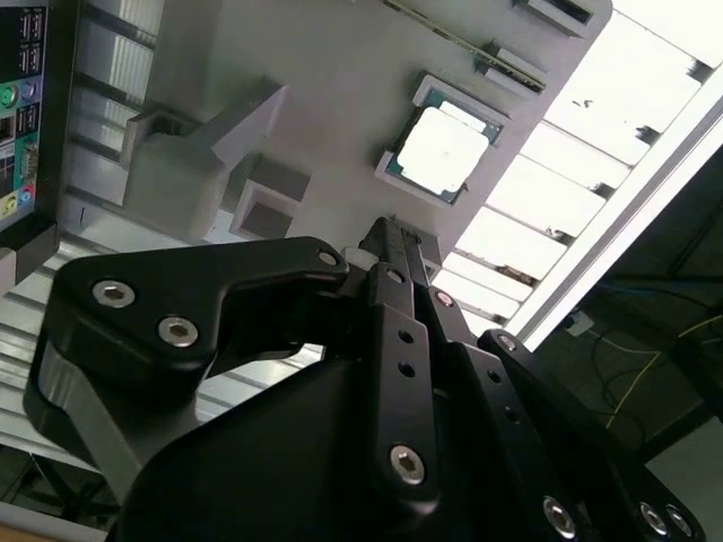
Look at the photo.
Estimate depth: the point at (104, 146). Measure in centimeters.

Looks like 29.0 cm.

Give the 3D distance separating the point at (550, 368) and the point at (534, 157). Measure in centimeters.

They're about 134.3 cm apart.

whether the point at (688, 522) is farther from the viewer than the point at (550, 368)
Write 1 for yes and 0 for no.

0

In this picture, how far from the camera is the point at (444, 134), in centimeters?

The camera is 25.5 cm from the point at (444, 134).

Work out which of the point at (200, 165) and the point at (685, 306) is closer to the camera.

The point at (200, 165) is in front.

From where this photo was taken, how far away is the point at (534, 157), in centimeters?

28.0 cm or so.

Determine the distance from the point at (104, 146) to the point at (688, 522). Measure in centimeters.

Somewhere around 33.4 cm.

